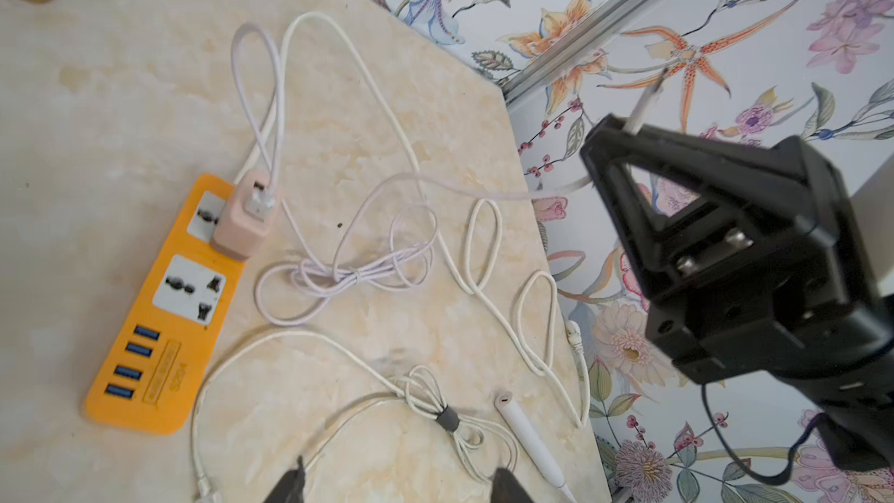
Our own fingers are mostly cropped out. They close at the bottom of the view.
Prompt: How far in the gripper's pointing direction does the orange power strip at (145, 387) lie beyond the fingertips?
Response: 3.7 in.

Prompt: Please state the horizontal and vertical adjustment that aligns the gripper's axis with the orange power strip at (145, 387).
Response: 5.5 in to the left, then 2.0 in down.

